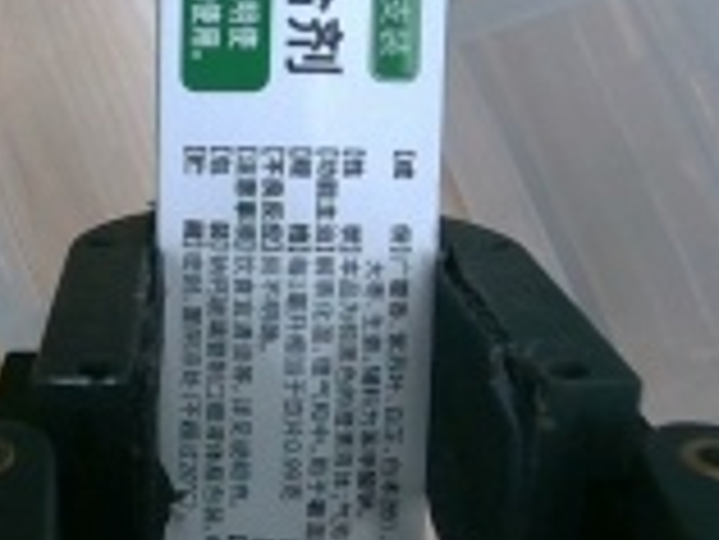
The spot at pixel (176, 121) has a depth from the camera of 3.7 in.
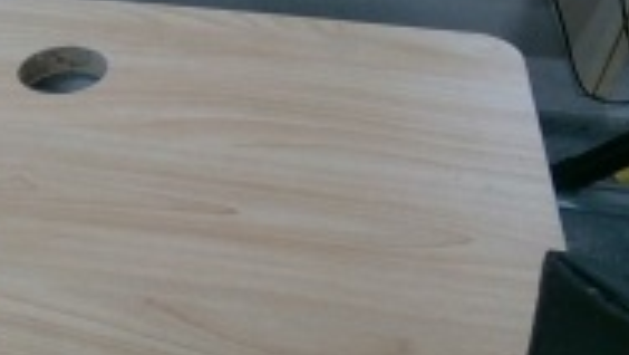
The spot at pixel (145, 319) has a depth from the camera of 10.4 in.
